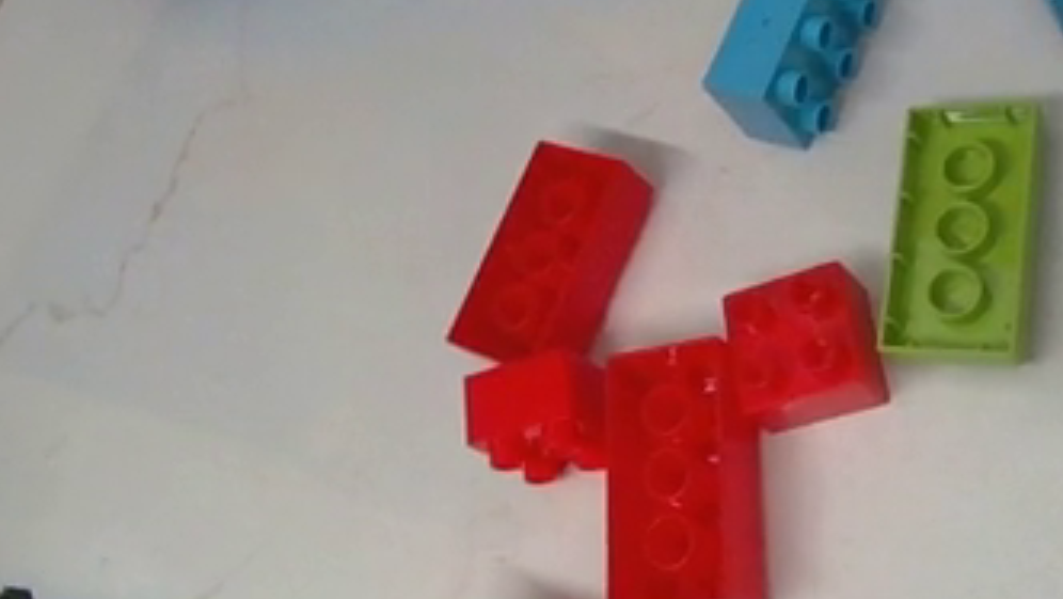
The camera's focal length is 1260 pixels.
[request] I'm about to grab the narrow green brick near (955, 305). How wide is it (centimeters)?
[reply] 3.3cm.
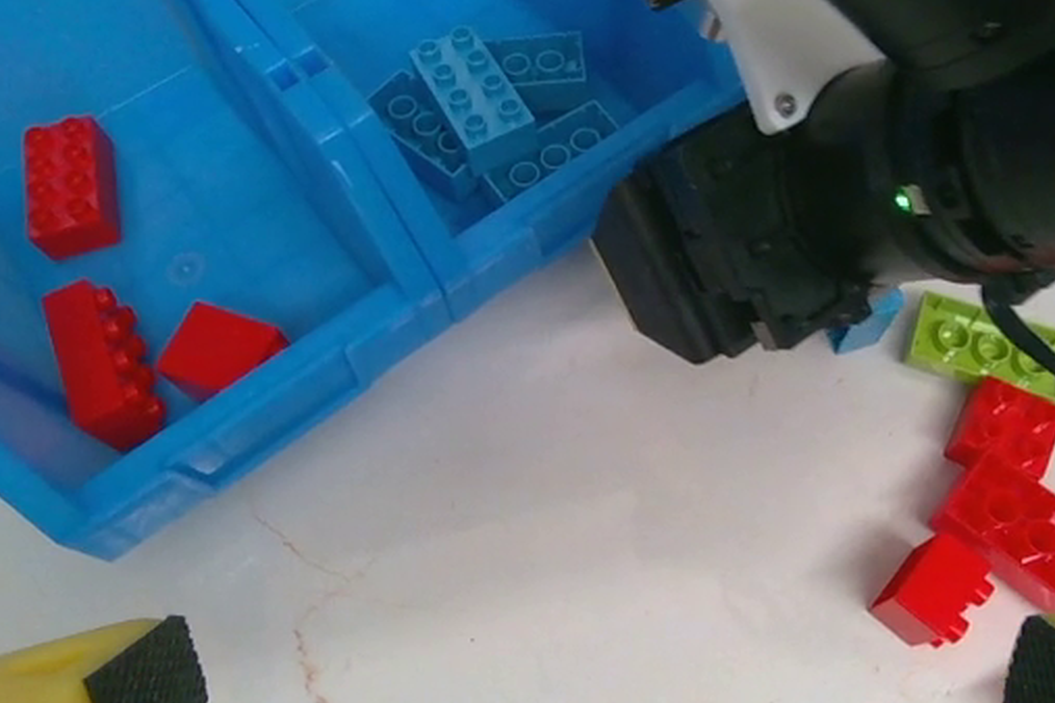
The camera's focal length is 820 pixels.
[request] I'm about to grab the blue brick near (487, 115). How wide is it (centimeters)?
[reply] 3.1cm.
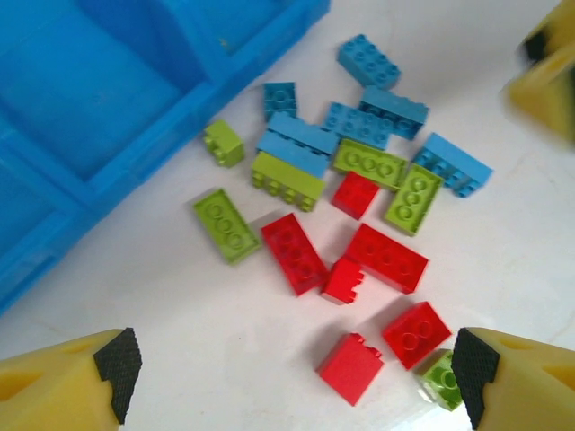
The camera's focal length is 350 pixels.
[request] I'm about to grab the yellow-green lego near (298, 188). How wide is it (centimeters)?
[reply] 2.7cm.
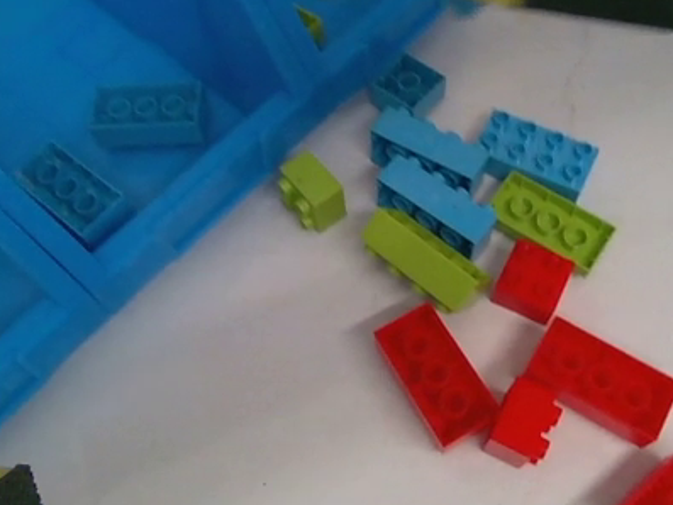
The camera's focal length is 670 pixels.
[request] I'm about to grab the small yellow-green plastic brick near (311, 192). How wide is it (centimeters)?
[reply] 2.8cm.
